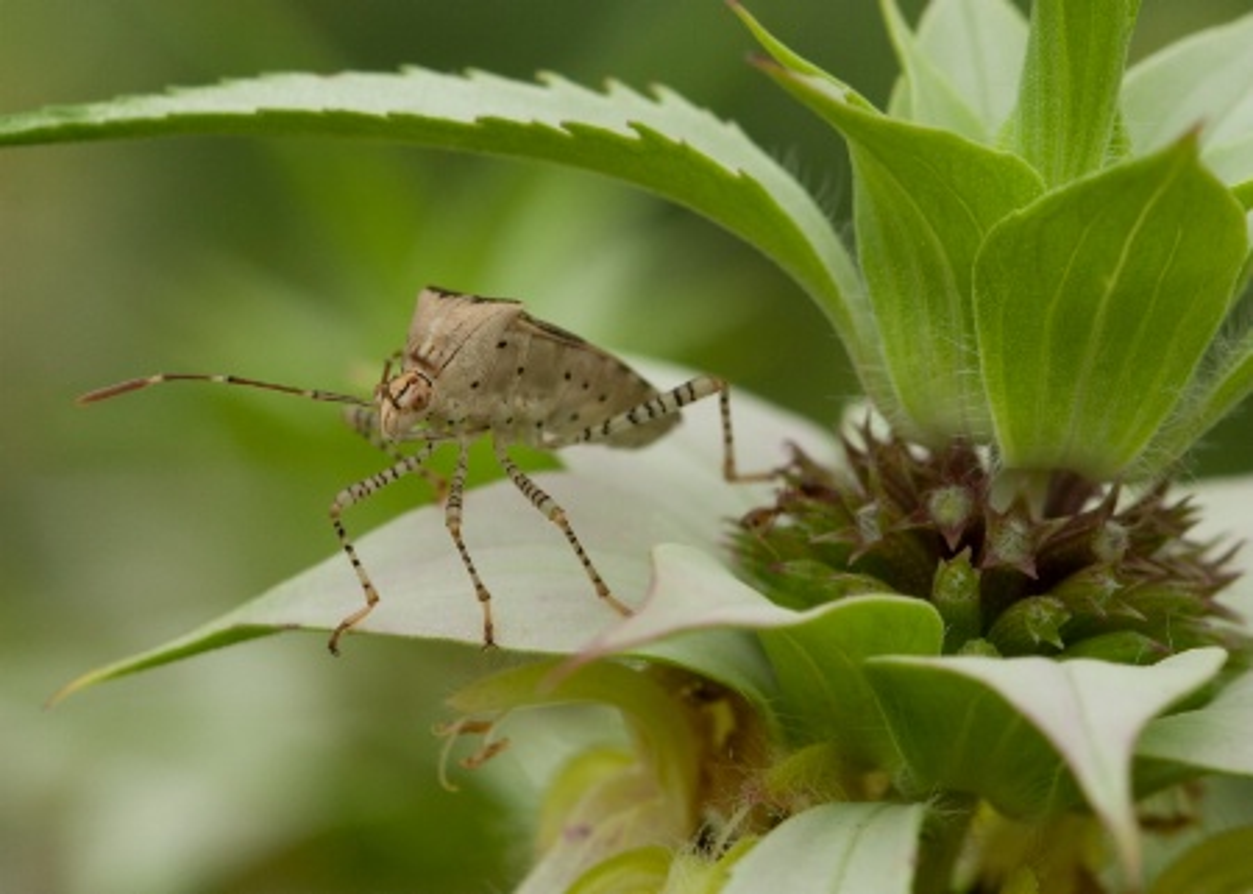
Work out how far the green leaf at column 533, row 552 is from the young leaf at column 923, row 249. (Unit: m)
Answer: About 0.018 metres
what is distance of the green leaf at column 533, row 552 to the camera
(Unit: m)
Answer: About 0.112 metres
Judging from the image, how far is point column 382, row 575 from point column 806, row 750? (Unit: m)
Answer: About 0.015 metres
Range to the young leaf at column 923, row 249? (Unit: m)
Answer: About 0.103 metres
